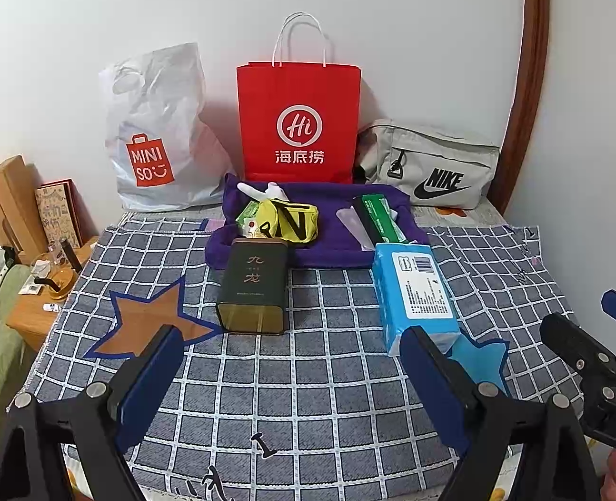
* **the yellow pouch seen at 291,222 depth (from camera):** 48 centimeters
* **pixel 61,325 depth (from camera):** 31 centimeters
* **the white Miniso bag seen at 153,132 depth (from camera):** 41 centimeters
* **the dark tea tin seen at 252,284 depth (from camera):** 34 centimeters
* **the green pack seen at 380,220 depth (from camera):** 50 centimeters
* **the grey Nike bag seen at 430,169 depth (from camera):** 57 centimeters
